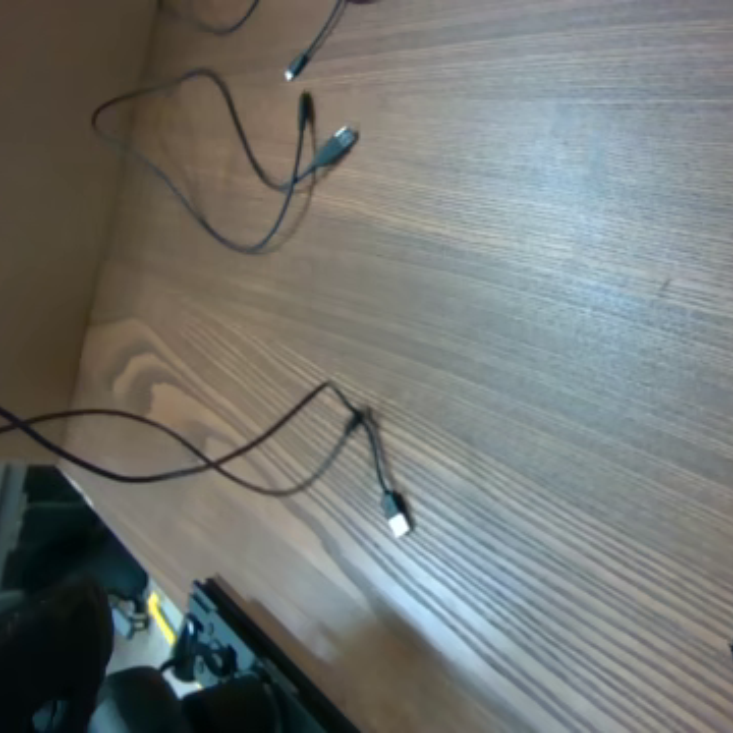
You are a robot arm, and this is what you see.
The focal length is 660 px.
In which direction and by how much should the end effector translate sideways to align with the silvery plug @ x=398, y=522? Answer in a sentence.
Centering the tool tip on the silvery plug @ x=398, y=522 calls for a sideways translation of 0.028 m left.
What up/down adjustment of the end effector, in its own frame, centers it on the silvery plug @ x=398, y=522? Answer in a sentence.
The TCP, moving up or down in the tool frame to center on the silvery plug @ x=398, y=522, needs to go 0.223 m down.
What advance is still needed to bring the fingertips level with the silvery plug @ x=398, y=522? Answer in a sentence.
Counting only the direction the gripper points, the silvery plug @ x=398, y=522 is ahead of the jaw tips by 0.307 m.
